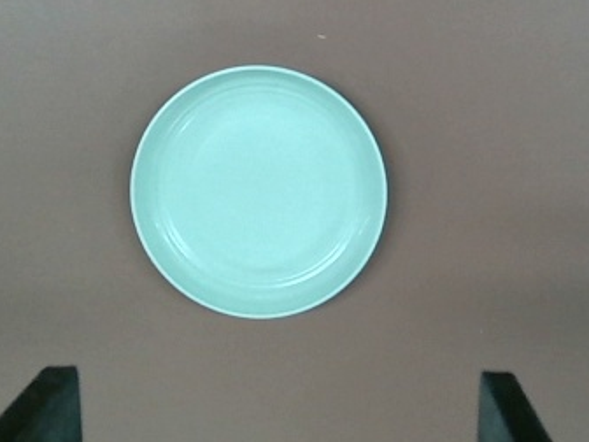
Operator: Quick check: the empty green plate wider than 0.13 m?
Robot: Yes
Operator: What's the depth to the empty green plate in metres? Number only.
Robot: 0.543
